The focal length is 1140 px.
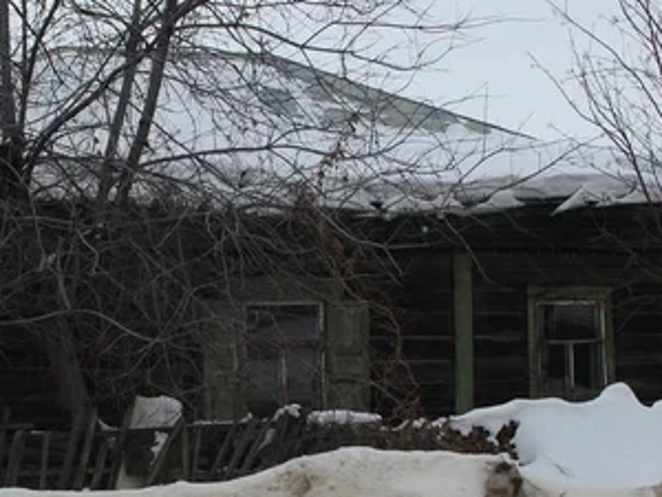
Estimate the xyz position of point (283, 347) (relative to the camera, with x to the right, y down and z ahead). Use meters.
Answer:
(-0.31, 0.66, 7.58)

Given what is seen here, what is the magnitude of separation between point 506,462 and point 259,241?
415 cm

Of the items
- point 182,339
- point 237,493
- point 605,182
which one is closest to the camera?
point 237,493

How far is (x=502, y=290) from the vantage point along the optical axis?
11117 millimetres

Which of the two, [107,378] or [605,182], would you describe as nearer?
[107,378]

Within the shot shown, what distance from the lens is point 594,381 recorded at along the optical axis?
37.6ft

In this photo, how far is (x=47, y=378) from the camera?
9.83 metres

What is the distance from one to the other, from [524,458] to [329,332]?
2.79 m

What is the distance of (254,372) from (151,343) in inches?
46.8

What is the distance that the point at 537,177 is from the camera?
10.2 m

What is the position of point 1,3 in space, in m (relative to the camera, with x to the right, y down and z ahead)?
(-2.12, -1.58, 7.25)

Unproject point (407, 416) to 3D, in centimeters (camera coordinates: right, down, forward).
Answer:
(53, 119, 818)

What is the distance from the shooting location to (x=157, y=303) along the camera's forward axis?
7055mm

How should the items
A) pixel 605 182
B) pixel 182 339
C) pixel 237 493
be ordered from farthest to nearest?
pixel 605 182
pixel 182 339
pixel 237 493

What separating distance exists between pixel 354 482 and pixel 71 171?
4.51 m

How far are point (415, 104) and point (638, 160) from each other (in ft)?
7.41

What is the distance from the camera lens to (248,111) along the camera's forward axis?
25.4 ft

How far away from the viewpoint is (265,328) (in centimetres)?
808

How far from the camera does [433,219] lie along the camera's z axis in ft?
31.5

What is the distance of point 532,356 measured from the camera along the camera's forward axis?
11.1 metres

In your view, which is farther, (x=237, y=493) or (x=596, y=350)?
(x=596, y=350)

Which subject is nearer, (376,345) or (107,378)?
(107,378)

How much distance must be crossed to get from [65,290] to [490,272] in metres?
5.22
